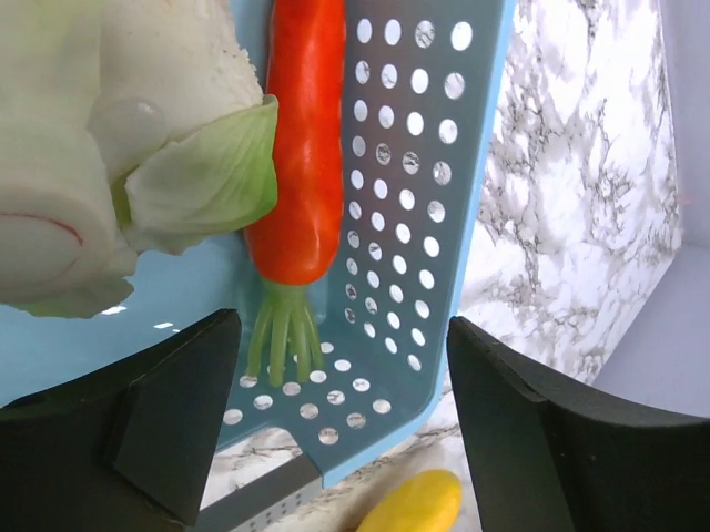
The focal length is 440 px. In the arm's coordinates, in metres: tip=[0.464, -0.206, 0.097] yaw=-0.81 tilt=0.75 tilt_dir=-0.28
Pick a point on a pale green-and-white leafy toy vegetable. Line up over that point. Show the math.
Pale green-and-white leafy toy vegetable: pixel (179, 116)
Going straight down, the gripper lands at: (276, 276)
Error right in the image ≈ -0.040 m
Error up in the image ≈ 0.074 m
Image right, in the arm's axes = (cos(yaw), sin(yaw)) = (cos(-0.81), sin(-0.81)) = (0.689, -0.724)
Image up, in the arm's axes = (-sin(yaw), cos(yaw)) = (0.724, 0.689)
Move = error right × image right + error up × image up = -0.040 × (0.689, -0.724) + 0.074 × (0.724, 0.689) = (0.026, 0.080) m
Goal = tip + move = (0.464, -0.206) + (0.026, 0.080) = (0.490, -0.126) m
Distance to move = √(0.026² + 0.080²) = 0.084 m
Lined up before the move (within 0.02 m)? 0.084 ≥ 0.02, so no
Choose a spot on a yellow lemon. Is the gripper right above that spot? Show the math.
Yellow lemon: pixel (425, 504)
Going straight down, the gripper lands at: (276, 276)
Error right in the image ≈ 0.099 m
Error up in the image ≈ -0.245 m
Image right, in the arm's axes = (cos(yaw), sin(yaw)) = (cos(-0.81), sin(-0.81)) = (0.689, -0.724)
Image up, in the arm's axes = (-sin(yaw), cos(yaw)) = (0.724, 0.689)
Move = error right × image right + error up × image up = 0.099 × (0.689, -0.724) + (-0.245) × (0.724, 0.689) = (-0.109, -0.240) m
Goal = tip + move = (0.464, -0.206) + (-0.109, -0.240) = (0.355, -0.446) m
Distance to move = √((-0.109)² + (-0.240)²) = 0.264 m
Lined up (within 0.02 m)? 0.264 ≥ 0.02, so no
